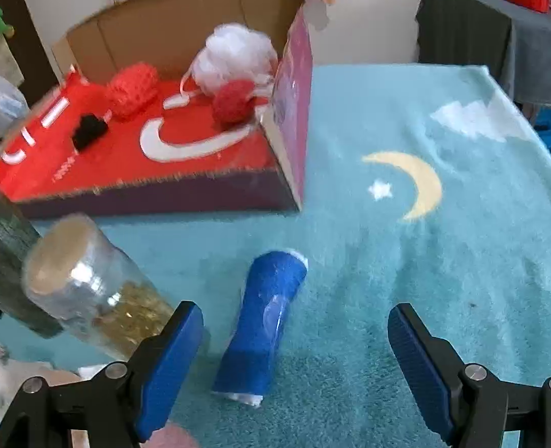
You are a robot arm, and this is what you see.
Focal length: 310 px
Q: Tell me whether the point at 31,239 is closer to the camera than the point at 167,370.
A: no
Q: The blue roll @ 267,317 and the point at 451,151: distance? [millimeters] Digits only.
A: 176
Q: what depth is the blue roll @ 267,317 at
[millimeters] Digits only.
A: 137
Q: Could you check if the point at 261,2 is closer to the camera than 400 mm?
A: yes
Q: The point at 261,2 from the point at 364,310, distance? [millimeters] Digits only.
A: 337
